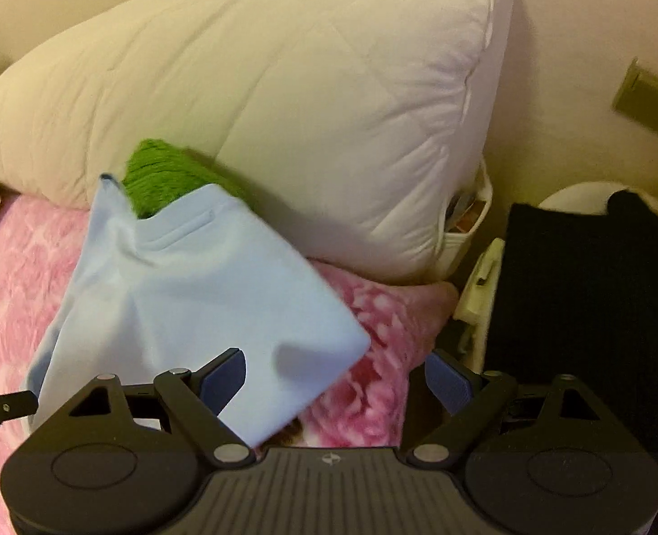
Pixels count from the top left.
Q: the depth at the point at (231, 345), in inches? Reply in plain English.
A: The distance between the lens and the point at (231, 345) is 7.0 in.
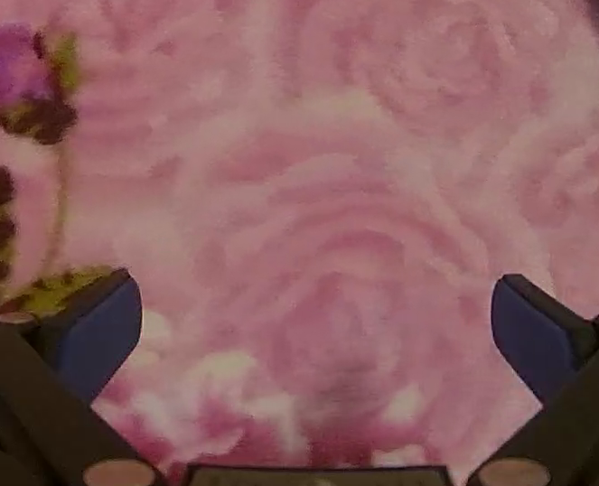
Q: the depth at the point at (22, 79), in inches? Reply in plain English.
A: The distance between the lens and the point at (22, 79) is 8.2 in.
